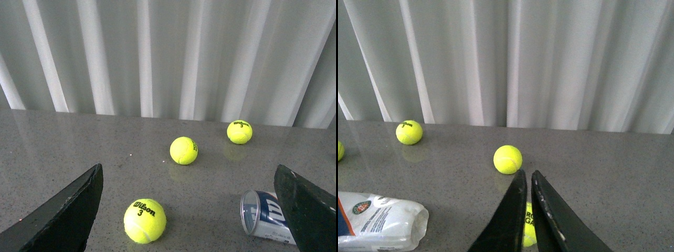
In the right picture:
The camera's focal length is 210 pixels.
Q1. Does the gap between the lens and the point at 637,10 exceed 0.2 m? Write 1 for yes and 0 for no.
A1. 1

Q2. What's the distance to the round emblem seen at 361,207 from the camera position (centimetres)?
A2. Somewhere near 33.0 cm.

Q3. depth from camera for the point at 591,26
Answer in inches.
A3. Maybe 20.5 in.

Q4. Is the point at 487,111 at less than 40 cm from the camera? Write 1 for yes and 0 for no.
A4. 0

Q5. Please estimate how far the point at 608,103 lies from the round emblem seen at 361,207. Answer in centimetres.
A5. My estimate is 67.2 cm.

